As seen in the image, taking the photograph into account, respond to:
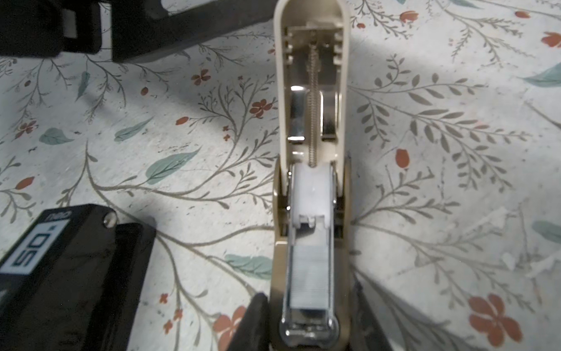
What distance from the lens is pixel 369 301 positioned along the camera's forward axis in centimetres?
10.0

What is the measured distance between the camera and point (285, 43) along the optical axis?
0.079 meters

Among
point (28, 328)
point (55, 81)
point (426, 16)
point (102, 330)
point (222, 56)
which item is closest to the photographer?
point (28, 328)

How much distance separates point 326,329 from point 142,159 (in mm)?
136

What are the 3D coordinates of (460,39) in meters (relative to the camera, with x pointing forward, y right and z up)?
(0.144, 0.103, 0.073)

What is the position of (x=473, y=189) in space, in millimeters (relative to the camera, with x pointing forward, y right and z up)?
(106, 78, -5)

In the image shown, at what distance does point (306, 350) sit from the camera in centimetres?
8.3

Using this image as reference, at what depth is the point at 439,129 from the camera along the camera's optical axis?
123 millimetres

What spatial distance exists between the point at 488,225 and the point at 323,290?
6.8 cm

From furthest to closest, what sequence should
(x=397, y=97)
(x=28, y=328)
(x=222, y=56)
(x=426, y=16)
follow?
(x=222, y=56), (x=426, y=16), (x=397, y=97), (x=28, y=328)

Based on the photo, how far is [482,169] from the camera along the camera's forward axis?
10.9cm

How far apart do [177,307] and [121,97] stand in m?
0.149

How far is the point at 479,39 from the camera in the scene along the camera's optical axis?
14.0cm

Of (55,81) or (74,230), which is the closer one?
(74,230)

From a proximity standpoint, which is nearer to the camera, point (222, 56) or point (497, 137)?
point (497, 137)

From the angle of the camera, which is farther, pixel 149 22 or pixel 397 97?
pixel 397 97

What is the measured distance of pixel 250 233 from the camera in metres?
0.127

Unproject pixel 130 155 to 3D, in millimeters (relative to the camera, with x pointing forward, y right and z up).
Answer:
(174, -86, 12)

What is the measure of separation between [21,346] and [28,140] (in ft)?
0.550

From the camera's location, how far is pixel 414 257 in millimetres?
102

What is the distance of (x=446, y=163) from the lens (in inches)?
4.51

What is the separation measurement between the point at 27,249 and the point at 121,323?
41 mm

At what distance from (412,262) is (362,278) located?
19mm
